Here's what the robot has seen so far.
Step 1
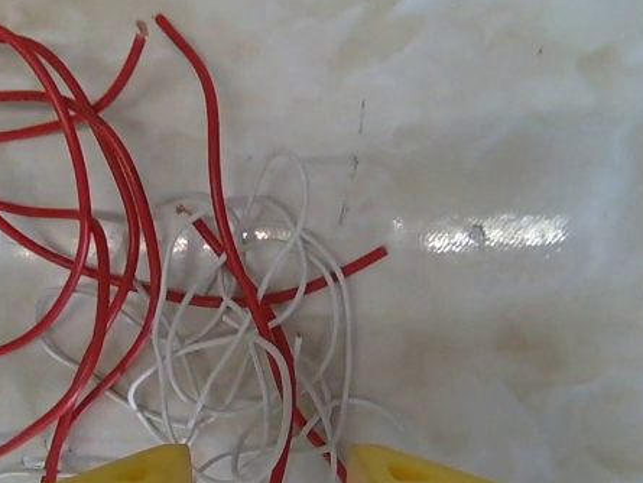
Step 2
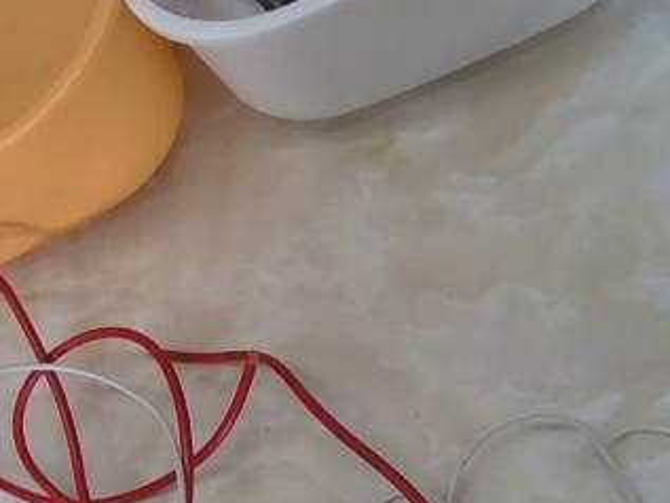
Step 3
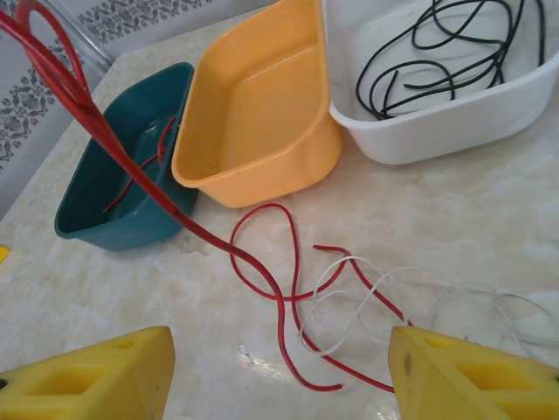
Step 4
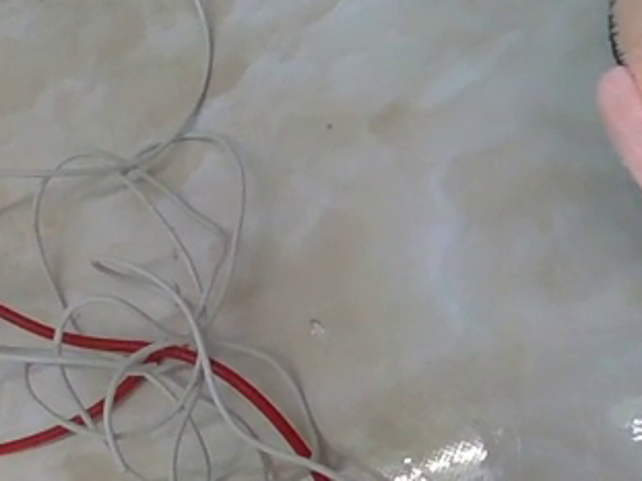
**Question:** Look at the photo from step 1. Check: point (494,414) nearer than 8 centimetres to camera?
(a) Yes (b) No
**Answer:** b

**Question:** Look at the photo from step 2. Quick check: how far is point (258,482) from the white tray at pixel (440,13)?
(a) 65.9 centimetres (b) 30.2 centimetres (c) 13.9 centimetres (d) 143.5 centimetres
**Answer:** c

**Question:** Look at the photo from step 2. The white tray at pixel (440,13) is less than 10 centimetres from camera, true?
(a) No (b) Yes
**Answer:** a

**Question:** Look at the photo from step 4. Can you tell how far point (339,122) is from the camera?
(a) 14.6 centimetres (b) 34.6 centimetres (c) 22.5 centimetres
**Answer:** c

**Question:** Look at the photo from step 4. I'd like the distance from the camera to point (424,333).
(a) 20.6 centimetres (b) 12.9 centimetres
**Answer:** a

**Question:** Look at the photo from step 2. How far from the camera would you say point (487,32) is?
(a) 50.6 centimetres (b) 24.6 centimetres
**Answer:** b

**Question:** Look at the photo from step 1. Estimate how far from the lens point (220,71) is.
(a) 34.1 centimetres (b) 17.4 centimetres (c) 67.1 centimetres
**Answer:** b

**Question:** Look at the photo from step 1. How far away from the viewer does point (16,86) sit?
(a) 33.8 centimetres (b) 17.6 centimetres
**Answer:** b

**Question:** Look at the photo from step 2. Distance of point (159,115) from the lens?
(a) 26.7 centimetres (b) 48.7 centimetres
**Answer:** a

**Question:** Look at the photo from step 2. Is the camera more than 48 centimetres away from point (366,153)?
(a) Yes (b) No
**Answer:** b

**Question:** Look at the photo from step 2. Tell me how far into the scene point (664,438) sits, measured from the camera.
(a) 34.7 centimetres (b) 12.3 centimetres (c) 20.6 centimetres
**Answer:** c

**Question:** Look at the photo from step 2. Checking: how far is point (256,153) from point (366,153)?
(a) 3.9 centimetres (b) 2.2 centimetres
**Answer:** a

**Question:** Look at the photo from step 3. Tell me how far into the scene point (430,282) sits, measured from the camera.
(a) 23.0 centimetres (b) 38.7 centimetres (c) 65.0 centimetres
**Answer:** a

